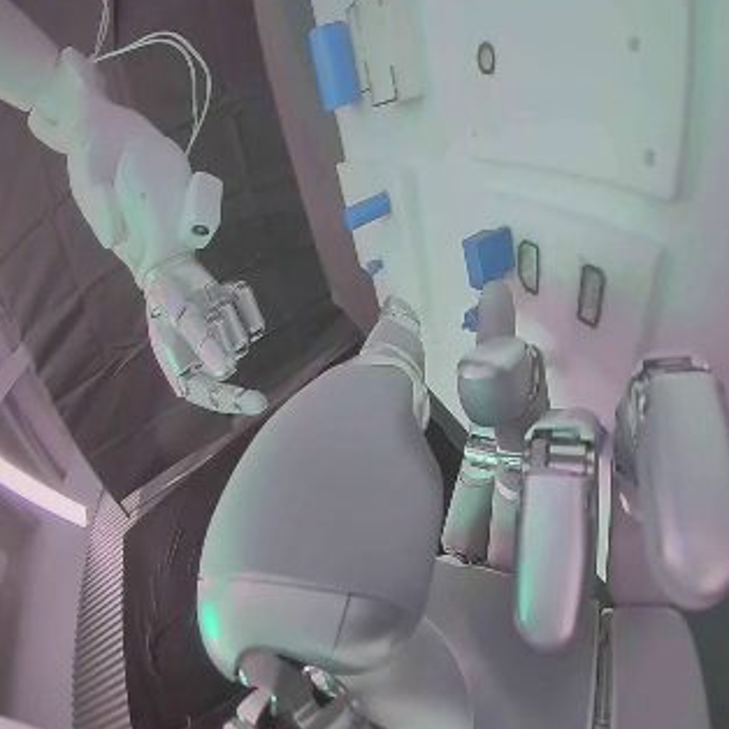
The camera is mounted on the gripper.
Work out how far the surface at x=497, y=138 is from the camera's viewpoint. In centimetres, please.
12.5
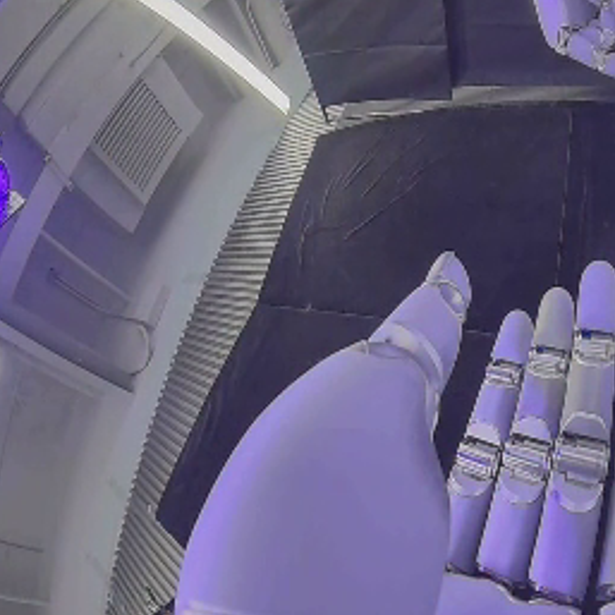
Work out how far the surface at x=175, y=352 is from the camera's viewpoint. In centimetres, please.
158.3
